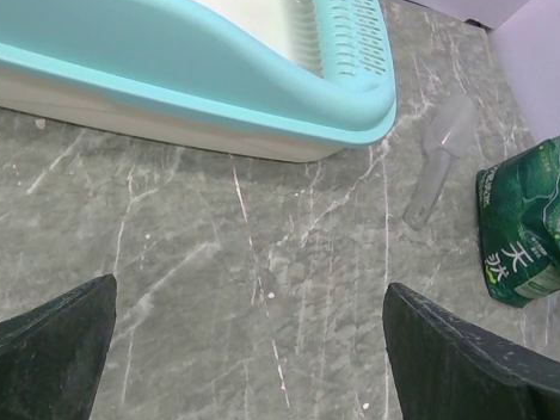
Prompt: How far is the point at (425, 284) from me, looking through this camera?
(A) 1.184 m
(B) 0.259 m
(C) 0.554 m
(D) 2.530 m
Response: C

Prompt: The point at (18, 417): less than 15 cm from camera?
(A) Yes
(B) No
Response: A

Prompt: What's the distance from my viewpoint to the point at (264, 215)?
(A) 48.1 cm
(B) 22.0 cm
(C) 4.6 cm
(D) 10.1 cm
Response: A

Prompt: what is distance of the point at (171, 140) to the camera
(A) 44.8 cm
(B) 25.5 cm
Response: A

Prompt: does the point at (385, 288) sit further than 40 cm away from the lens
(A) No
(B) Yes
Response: B

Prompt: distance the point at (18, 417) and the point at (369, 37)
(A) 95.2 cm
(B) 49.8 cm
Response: B

